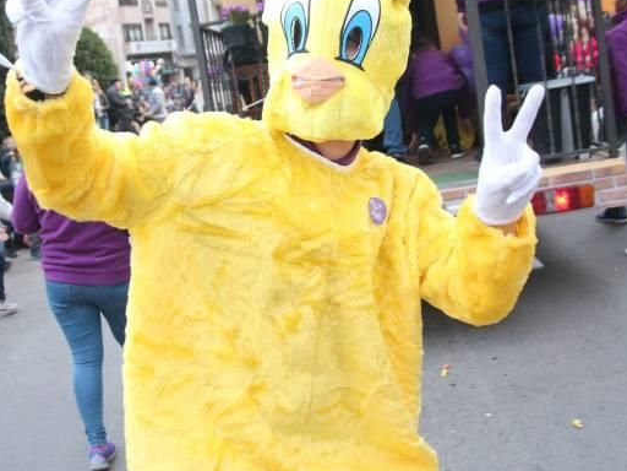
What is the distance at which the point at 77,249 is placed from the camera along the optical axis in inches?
139

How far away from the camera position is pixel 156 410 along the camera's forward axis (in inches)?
68.7

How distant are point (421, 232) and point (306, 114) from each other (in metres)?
0.45

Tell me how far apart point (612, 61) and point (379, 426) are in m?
4.99

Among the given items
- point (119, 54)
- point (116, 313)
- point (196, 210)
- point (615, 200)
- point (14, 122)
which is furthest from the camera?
point (119, 54)

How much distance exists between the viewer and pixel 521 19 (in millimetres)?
5631

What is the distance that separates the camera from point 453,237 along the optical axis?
6.24 feet

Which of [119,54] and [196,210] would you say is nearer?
[196,210]

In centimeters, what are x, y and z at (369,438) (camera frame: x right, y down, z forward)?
(13, 48, 190)

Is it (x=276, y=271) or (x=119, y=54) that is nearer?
(x=276, y=271)

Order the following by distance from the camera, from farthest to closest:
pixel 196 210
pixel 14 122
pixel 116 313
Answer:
pixel 116 313 > pixel 196 210 > pixel 14 122

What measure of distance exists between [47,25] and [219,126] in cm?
50

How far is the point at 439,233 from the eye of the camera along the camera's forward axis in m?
1.95

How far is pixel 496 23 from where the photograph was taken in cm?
556

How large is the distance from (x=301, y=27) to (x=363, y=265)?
573 millimetres

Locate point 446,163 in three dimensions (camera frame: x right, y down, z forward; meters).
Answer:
(1.03, -0.56, 6.20)

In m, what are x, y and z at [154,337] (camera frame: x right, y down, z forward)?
(-0.36, 0.23, 1.74)

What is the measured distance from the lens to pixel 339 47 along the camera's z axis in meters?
1.80

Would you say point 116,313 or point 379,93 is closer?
point 379,93

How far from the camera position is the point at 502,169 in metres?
1.69

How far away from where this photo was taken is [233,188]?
1733 mm

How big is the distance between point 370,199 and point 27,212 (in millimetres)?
2446

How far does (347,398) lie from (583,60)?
17.1 feet
